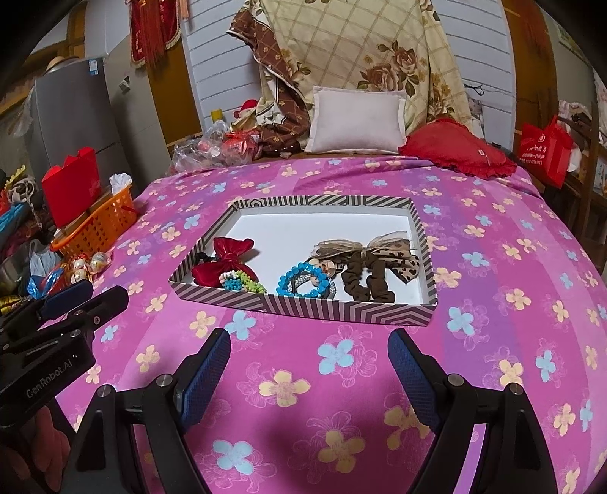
[INFO] farther from camera (pixel (141, 243) vs pixel (256, 337)): Pixel (141, 243)
[INFO] 3D distance between pixel (256, 337) and pixel (166, 108): 158.7 cm
[INFO] distance from camera to pixel (166, 108): 102.5 cm
[INFO] pixel (301, 353) camera range: 22.6 cm
[INFO] camera range to pixel (347, 205): 39.3 cm
[INFO] depth order pixel (190, 233) vs pixel (275, 123) - farther: Pixel (275, 123)
[INFO] line length pixel (190, 233) to pixel (301, 353): 36.7 cm
[INFO] distance from pixel (347, 205) to pixel (275, 123): 72.5 cm
